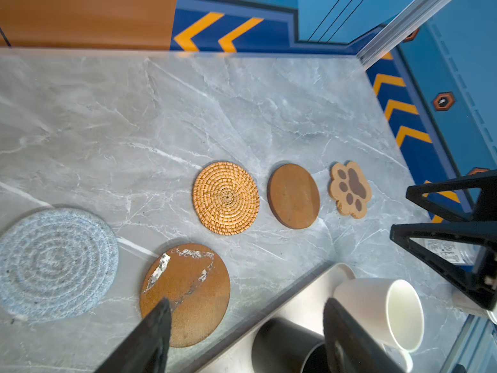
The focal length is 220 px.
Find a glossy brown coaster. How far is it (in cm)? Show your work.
Position in the image: (188, 277)
Edge pixels: (156, 260), (218, 325)
Size in the image = sqrt((218 - 156)^2 + (325 - 260)^2) = 90 px
Real size ≈ 11.0 cm
Distance from the camera = focal length * real size / size in the image = 220 * 11.0 / 90 = 26.9 cm
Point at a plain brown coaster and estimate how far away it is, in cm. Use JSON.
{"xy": [293, 195], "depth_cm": 37.6}
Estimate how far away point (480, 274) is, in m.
0.17
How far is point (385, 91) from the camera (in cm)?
66.1
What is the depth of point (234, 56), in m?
0.41
